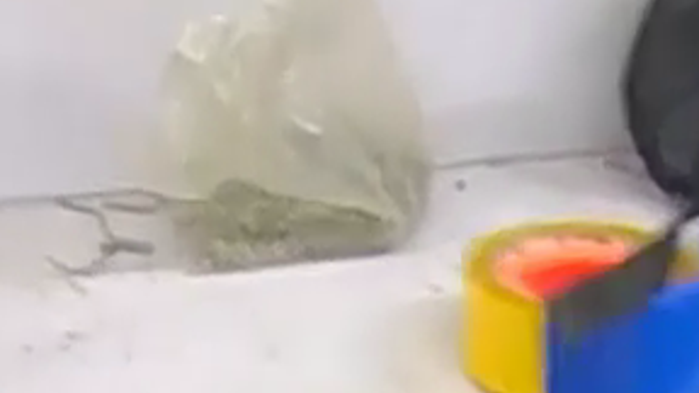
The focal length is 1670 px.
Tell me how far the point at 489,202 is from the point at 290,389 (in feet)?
0.720

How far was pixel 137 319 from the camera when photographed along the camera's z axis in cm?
81.1

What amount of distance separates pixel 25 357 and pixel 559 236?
0.849 feet

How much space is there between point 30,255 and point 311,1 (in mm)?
200

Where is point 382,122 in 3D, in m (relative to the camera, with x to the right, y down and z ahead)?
(0.017, -0.038, 0.861)

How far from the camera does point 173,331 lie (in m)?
0.801

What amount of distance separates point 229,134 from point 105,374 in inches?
5.10

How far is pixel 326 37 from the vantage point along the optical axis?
82.1 centimetres

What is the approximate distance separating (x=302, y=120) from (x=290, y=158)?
0.065 feet

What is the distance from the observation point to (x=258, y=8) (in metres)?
0.793

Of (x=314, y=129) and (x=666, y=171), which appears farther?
(x=666, y=171)

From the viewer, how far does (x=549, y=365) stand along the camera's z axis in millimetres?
711

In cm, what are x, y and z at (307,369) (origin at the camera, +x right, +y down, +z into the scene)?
(-2.0, 8.1, 77.3)

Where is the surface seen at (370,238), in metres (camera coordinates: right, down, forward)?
(0.011, 0.023, 0.883)

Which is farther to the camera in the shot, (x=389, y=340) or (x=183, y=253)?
(x=183, y=253)

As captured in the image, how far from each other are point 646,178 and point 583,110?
0.182 feet

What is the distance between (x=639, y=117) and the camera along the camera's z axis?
93.8 centimetres

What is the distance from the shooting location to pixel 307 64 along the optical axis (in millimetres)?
816

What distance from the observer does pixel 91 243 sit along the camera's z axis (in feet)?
2.872

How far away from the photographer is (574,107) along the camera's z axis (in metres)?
0.942
